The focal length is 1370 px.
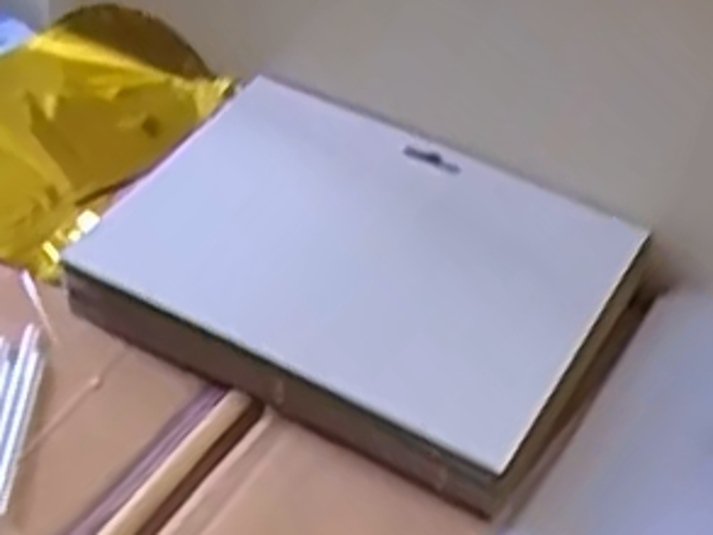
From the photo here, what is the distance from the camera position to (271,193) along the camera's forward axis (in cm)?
62.1

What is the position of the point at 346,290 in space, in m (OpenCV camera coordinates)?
(-0.005, 0.011, 0.657)

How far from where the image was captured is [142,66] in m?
0.70

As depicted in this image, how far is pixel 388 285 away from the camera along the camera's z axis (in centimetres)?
66.4

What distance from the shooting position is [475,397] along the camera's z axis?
691 mm

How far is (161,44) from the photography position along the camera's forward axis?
0.70 m

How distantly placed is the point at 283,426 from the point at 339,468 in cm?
2.8

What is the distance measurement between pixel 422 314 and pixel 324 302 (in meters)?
0.05

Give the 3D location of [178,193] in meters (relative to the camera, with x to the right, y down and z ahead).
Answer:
(-0.078, -0.033, 0.600)

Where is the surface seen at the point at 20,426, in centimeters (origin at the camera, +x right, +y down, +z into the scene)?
(-12.6, 6.0, 50.3)

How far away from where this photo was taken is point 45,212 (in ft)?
1.99

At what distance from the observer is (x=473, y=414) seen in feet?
2.27

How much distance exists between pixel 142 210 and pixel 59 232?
1.58 inches

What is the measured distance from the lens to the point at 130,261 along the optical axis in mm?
587

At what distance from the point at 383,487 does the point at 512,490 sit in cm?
4.7

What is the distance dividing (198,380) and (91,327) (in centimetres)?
5.2

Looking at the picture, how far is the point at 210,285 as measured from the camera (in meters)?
0.62
